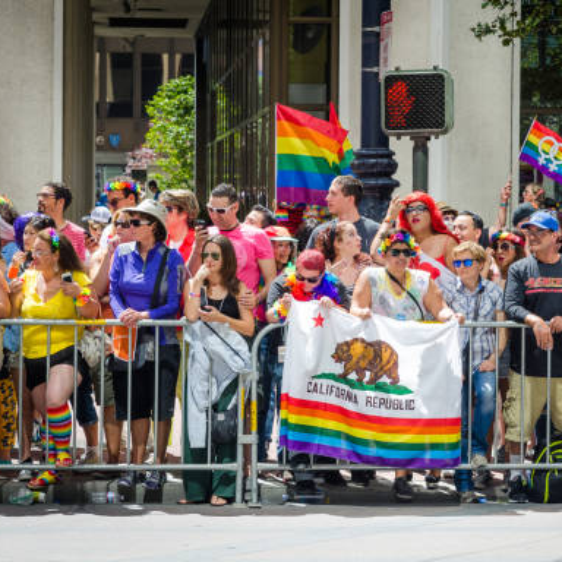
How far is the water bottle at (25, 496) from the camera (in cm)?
943.0
